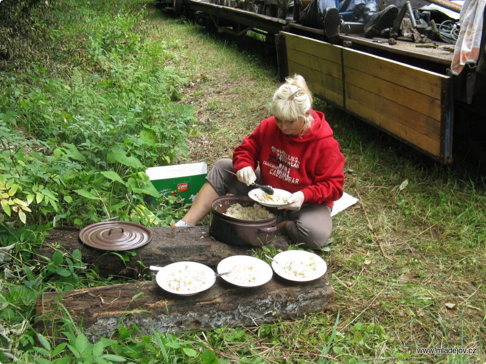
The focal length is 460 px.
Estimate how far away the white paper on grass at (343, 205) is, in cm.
379.3
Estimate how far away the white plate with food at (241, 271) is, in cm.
262.3
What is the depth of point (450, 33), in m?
4.500
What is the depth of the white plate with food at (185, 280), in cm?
250.8
